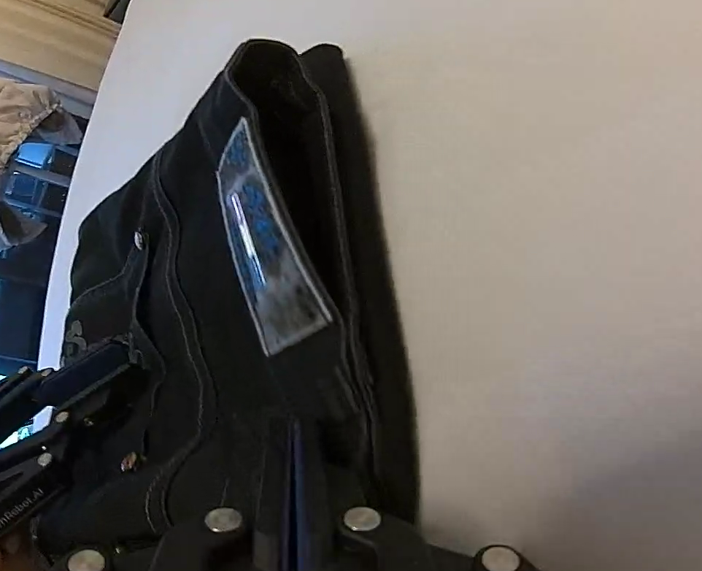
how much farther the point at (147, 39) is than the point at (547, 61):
409 millimeters.
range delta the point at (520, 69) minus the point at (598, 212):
30 millimeters.
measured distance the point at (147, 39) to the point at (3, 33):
1293 millimeters.
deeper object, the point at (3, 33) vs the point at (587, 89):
The point at (3, 33).
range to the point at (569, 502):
116 millimeters.
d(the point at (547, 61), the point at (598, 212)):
71 millimeters.
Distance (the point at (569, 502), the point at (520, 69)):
164 millimeters.
